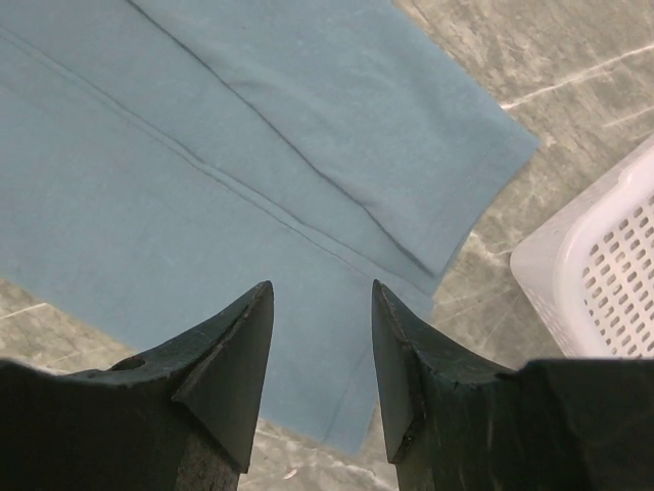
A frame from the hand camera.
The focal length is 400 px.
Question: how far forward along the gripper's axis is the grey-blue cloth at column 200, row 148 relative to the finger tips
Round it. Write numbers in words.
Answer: Five inches

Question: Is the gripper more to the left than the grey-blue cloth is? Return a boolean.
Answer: False

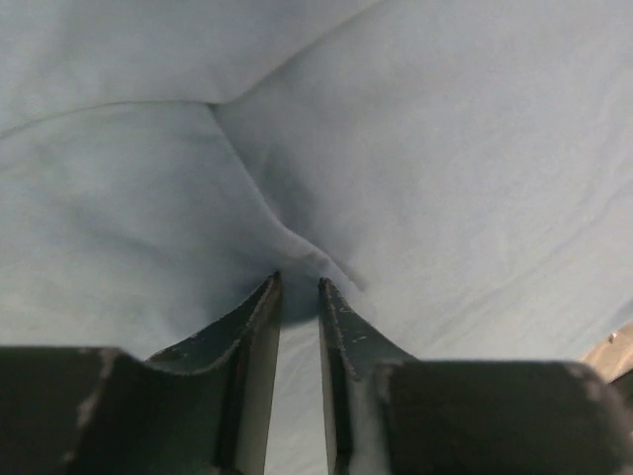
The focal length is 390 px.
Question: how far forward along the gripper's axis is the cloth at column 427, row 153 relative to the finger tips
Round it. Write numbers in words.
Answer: Two inches

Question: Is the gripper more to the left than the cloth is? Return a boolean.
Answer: True

